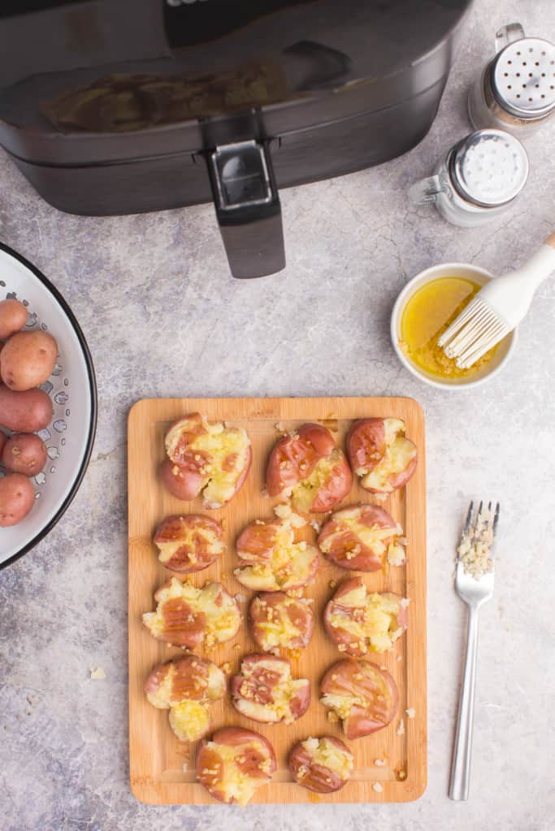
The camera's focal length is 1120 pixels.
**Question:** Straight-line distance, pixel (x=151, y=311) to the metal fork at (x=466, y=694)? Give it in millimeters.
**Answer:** I get 330 mm.

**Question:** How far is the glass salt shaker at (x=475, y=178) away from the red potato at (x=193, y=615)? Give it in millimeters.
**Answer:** Looks like 330 mm.

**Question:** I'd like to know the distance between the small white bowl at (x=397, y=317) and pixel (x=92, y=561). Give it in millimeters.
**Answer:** roughly 259 mm

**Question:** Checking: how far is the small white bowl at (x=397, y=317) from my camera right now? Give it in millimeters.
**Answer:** Roughly 721 mm.

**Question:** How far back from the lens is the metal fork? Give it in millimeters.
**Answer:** 743 mm or so.

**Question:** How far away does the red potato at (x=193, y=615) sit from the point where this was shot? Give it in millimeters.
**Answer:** I'd say 732 mm.

